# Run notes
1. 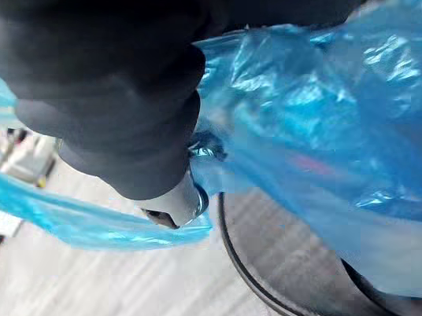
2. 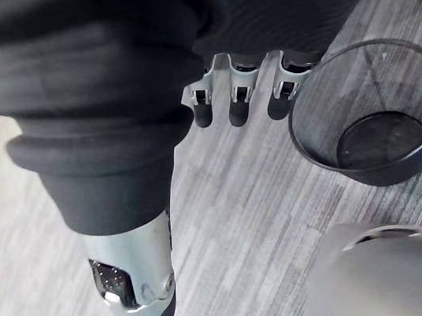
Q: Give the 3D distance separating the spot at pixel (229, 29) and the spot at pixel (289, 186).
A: about 24.2 in
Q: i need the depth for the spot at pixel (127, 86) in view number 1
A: about 4.5 in
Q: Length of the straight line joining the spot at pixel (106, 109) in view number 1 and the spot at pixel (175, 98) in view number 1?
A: about 1.4 in
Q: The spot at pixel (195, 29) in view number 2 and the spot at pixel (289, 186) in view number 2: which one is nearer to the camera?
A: the spot at pixel (195, 29) in view number 2
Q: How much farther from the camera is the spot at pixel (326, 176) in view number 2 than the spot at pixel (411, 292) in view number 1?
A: 16.4 in
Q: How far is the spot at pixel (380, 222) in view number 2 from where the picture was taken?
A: about 20.0 in
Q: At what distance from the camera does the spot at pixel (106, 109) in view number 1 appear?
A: about 4.6 in
